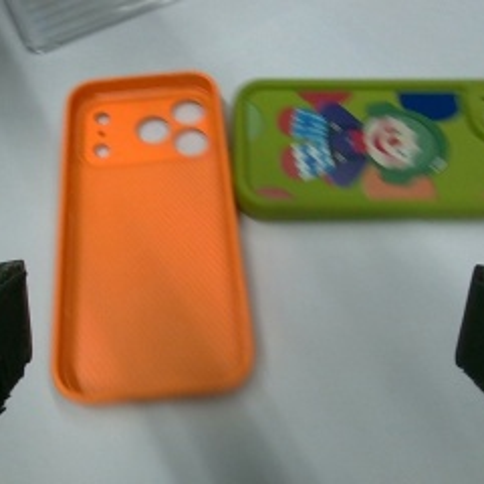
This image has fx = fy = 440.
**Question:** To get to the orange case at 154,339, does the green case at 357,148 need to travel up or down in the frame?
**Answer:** down

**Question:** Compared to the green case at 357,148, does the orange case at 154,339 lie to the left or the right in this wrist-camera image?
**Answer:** left

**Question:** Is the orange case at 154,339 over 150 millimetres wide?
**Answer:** no

